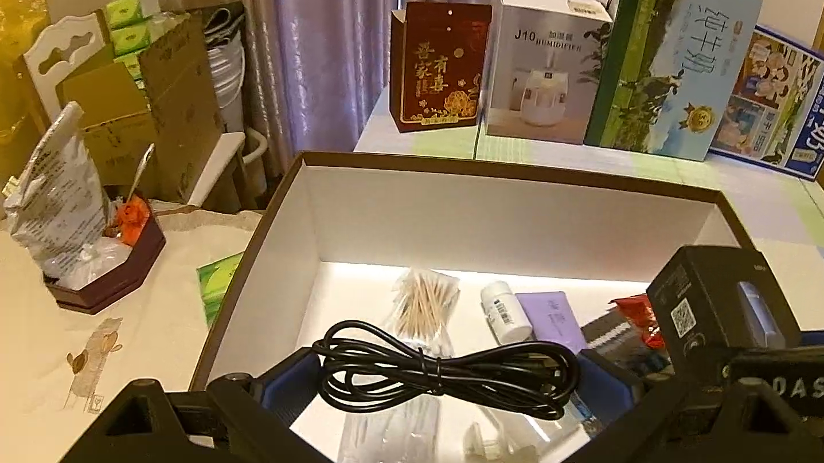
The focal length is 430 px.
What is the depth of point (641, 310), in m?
0.331
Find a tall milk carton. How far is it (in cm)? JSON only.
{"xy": [671, 57], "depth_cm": 44.2}
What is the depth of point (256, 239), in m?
0.235
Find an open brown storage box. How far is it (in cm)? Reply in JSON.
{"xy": [505, 175], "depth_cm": 30.1}
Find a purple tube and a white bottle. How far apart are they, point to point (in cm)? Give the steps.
Purple tube: at (551, 316), depth ≈ 31.8 cm
White bottle: at (505, 312), depth ≈ 31.8 cm
Gap across the image ≈ 3.6 cm
Depth gap = 31.8 − 31.8 = 0.0 cm
Distance = √(gap across the image² + depth gap²) = √(3.6² + 0.0²) = 3.6 cm
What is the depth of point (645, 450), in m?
0.066
